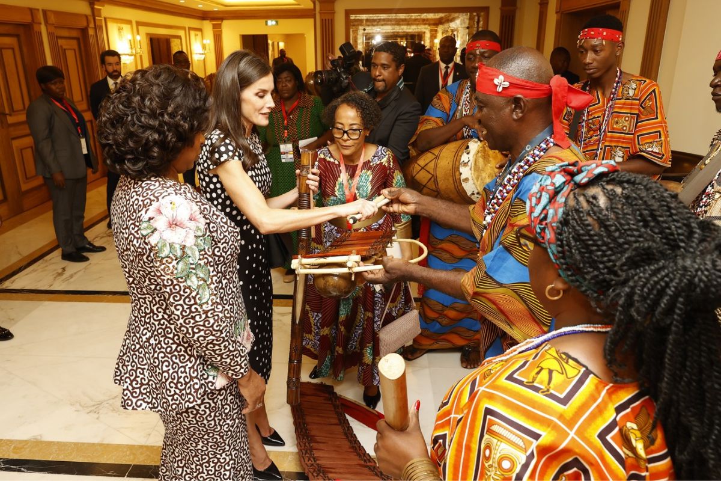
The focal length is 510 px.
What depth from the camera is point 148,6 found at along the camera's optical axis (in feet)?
37.0

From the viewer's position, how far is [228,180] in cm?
205

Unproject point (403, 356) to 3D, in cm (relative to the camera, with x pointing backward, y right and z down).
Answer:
(-342, 29, 78)

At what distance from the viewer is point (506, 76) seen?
1.72 metres

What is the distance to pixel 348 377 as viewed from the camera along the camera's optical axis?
330 cm

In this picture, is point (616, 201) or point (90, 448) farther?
point (90, 448)

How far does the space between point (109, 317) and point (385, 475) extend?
8.99 feet

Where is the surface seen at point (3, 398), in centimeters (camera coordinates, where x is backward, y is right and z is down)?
(-302, -212, 94)

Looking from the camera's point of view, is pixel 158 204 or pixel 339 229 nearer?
pixel 158 204

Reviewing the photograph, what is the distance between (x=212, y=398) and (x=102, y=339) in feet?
8.25

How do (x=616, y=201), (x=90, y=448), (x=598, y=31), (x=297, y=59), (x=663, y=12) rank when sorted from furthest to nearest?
(x=297, y=59) → (x=663, y=12) → (x=598, y=31) → (x=90, y=448) → (x=616, y=201)

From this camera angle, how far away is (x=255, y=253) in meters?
2.31

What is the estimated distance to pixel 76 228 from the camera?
5.45 m

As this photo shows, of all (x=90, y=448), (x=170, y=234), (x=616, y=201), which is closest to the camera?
(x=616, y=201)

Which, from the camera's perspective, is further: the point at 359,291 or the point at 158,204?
the point at 359,291

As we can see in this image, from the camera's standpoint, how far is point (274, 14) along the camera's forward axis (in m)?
14.1

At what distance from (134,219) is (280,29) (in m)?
14.2

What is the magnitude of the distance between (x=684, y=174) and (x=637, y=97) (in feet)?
5.06

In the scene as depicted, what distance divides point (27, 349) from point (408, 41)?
31.3ft

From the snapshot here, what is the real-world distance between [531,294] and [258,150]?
1351 millimetres

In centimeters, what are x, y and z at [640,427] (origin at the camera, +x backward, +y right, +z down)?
(-87, 48, 32)

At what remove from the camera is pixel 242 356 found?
1590 millimetres

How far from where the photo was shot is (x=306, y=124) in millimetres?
4465
